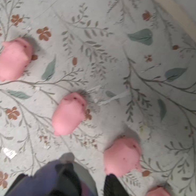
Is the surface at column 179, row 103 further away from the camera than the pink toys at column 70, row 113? Yep
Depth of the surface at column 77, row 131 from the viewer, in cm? It's roughly 21.9cm from the lens.
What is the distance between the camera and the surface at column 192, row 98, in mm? That's 252mm.
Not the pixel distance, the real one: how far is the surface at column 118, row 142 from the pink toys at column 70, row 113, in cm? Somewhere around 6.7cm.
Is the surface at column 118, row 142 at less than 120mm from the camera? Nope
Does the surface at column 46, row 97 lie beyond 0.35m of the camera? Nope
